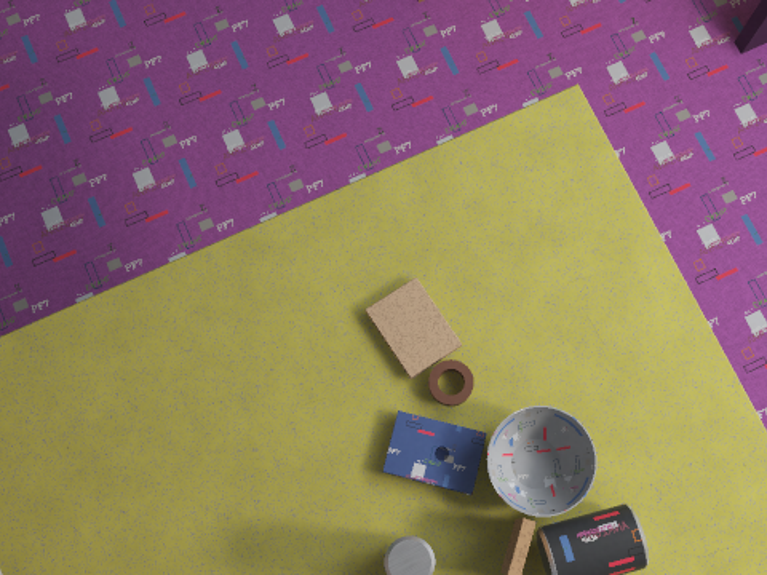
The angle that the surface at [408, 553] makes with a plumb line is 90 degrees.
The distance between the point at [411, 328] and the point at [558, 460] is 24 centimeters.
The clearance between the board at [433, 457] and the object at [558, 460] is 2 centimeters.
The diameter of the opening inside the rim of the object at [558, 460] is 12 centimeters.
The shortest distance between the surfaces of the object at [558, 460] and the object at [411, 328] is 11 centimeters.
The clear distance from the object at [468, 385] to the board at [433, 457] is 2 centimeters.
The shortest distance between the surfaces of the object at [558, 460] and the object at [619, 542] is 1 centimeter.
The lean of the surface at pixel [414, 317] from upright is 90 degrees.
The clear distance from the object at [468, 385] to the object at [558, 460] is 6 centimeters.
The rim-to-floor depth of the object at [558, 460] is 5 centimeters.
